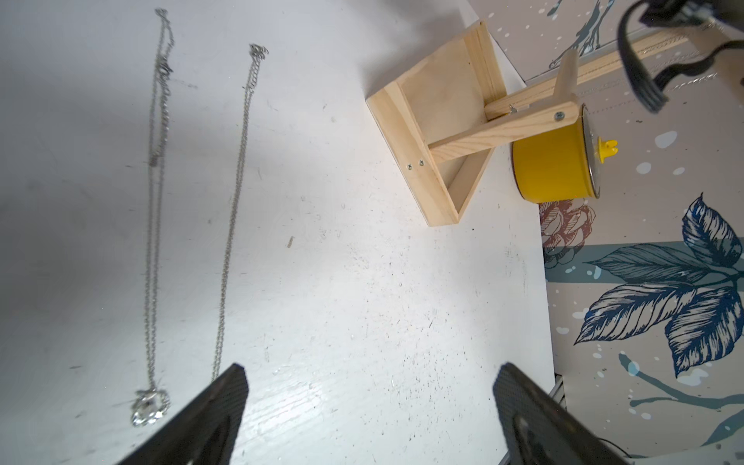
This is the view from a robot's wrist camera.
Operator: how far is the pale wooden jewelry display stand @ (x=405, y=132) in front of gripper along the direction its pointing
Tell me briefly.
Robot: Around 20.1cm forward.
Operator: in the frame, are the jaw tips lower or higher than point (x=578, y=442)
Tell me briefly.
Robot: In the frame, the jaw tips appear higher than point (x=578, y=442).
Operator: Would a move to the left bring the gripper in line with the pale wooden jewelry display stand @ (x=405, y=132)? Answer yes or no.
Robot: No.
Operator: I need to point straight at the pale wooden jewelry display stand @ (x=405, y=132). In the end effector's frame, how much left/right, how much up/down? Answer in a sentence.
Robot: It's 3.5cm right and 5.0cm up in the gripper's frame.
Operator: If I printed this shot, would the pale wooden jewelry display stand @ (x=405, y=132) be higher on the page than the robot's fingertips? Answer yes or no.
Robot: Yes.
